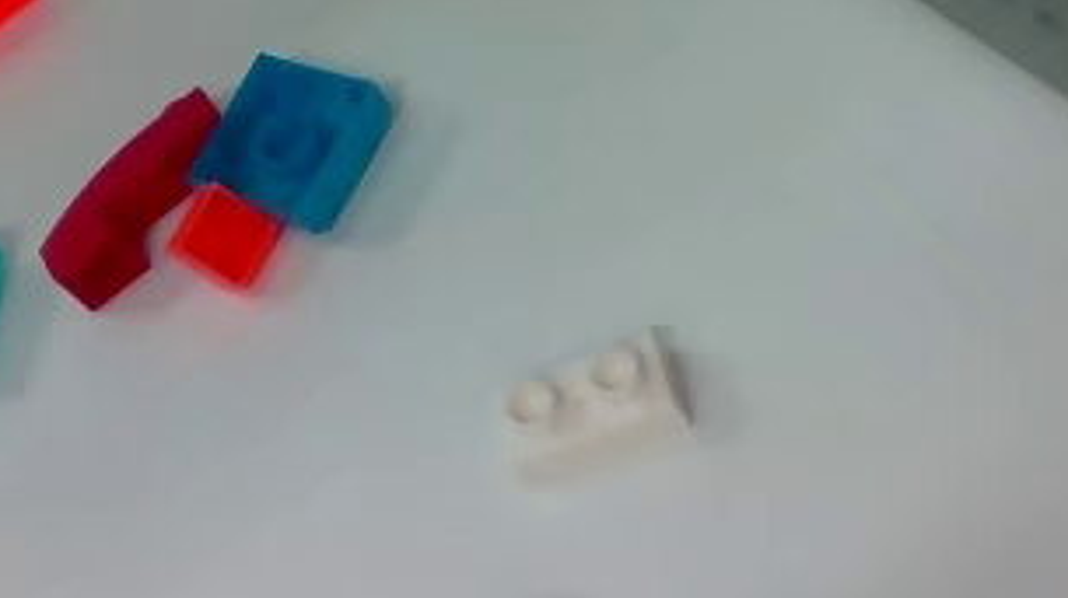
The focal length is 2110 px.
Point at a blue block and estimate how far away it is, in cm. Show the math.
Position in the image: (302, 131)
Edges: (260, 208), (329, 71)
Span in the image = sqrt((329 - 260)^2 + (208 - 71)^2) = 153 px
Actual span ≈ 3.2 cm
Depth = focal length * actual span / span in the image = 2110 * 3.2 / 153 = 44.1 cm
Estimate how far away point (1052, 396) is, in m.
0.34
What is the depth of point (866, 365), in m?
0.36
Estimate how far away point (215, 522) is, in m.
0.40
